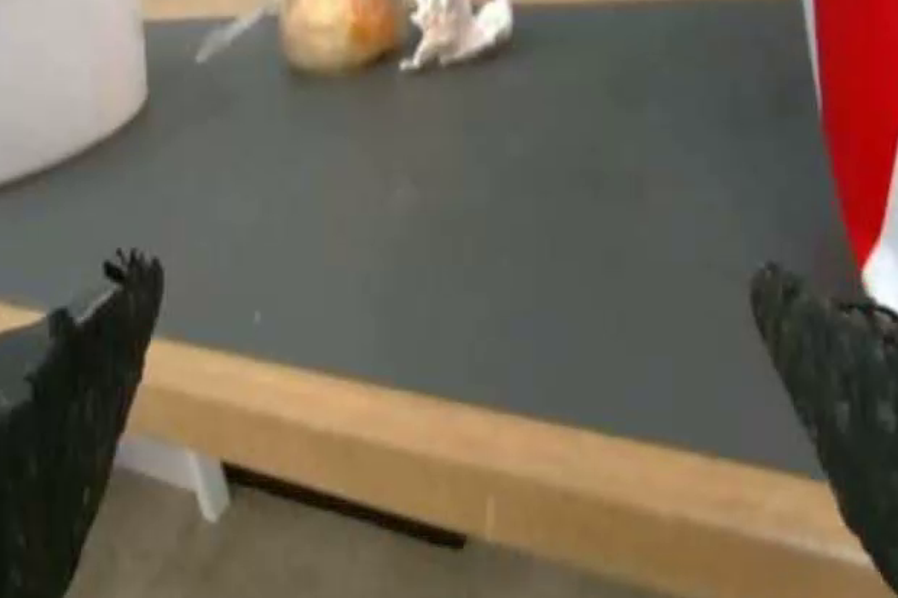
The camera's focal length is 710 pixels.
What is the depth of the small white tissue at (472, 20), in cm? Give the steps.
Real size ≈ 6.7 cm
Opposite edges: (415, 24), (512, 18)
Apparent size = √((512 - 415)² + (24 - 18)²) = 97 px
Distance = focal length · real size / apparent size = 710 · 6.7 / 97 = 49.0 cm
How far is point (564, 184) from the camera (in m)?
0.327
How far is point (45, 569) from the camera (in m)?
0.086
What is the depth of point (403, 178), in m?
0.356
